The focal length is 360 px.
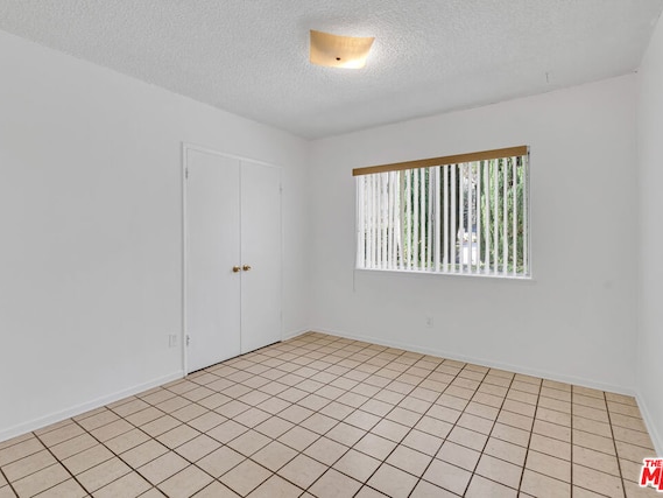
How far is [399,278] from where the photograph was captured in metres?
4.09

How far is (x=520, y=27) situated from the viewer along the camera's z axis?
2.26 metres

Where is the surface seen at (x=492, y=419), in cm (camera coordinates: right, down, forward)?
(112, 119, 255)

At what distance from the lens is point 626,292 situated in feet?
9.61

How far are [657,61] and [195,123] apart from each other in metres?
3.48

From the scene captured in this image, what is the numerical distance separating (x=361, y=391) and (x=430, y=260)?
5.27 feet

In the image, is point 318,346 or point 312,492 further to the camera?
point 318,346

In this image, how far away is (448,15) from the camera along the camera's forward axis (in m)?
2.12

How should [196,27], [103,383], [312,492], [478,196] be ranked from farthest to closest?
[478,196]
[103,383]
[196,27]
[312,492]

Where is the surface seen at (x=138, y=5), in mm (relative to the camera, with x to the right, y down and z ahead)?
(-1097, -1378, 2002)

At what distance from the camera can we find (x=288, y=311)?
14.9 feet

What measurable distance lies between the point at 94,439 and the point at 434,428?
7.24 feet

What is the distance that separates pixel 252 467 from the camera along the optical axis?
6.60ft

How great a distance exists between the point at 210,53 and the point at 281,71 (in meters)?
0.55

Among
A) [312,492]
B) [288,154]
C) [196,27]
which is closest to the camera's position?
[312,492]

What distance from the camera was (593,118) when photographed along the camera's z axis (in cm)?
301

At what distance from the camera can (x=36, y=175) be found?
2362 millimetres

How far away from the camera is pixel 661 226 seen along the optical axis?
7.13ft

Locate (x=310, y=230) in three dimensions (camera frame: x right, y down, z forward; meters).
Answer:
(-0.29, -0.25, 4.84)

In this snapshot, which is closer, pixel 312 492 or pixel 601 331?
pixel 312 492

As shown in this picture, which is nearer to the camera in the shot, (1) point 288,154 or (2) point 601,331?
(2) point 601,331

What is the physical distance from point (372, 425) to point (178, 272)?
2.10 metres

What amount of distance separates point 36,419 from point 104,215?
1463 millimetres
